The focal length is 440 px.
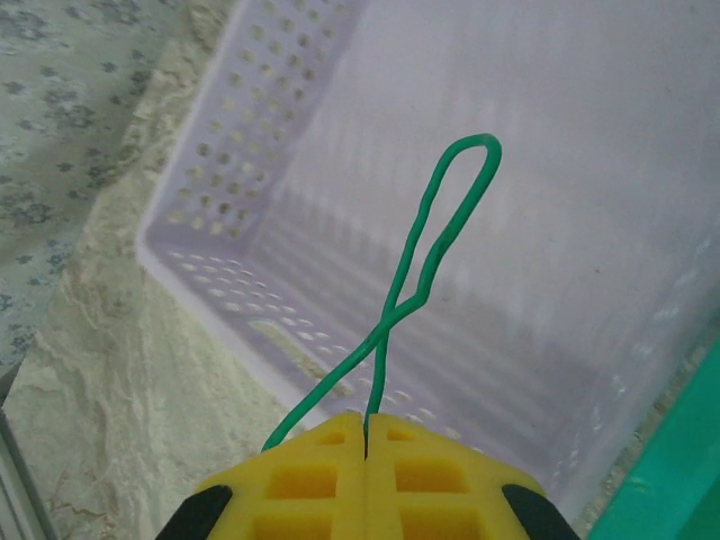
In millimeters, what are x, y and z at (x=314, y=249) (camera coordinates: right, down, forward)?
(-31, -14, 291)

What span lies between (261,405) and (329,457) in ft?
0.795

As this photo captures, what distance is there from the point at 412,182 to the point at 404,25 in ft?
0.344

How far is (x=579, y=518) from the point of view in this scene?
0.644 feet

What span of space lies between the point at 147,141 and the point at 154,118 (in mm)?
22

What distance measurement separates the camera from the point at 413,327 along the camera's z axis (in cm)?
24.8

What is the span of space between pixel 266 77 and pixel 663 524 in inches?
10.76

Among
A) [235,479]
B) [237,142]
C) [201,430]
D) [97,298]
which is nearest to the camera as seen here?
[235,479]

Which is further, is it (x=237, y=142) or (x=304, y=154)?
(x=304, y=154)

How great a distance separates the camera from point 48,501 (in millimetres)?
416

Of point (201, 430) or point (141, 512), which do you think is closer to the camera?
point (201, 430)

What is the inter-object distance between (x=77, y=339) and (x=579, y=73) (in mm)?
472

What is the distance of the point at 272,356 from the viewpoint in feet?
0.657

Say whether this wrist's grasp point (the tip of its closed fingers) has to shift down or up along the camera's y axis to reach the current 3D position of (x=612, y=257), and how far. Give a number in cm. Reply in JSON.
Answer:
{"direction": "up", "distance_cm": 4.2}

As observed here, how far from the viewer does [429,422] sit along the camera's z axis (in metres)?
0.212

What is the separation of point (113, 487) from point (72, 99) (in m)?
0.372

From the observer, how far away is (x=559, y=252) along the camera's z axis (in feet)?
0.699

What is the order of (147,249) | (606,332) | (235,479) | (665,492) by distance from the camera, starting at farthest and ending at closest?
(147,249) → (606,332) → (665,492) → (235,479)

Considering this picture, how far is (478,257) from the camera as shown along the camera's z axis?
0.234m

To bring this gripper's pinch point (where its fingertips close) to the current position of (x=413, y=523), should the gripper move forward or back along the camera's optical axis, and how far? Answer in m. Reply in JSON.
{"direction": "back", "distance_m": 0.034}

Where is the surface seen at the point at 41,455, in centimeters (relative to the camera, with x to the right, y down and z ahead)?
(-32.0, 18.4, 43.4)

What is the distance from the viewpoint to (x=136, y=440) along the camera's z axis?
362 mm

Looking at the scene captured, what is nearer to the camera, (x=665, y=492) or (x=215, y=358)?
(x=665, y=492)

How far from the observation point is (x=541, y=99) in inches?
8.93

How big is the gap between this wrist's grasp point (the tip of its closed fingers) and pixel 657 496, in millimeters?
70

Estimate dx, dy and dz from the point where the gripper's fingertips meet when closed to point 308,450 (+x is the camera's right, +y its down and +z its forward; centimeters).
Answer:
(-1.0, -0.5, -1.8)

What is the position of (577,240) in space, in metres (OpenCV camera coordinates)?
(0.104, -0.015, 0.209)
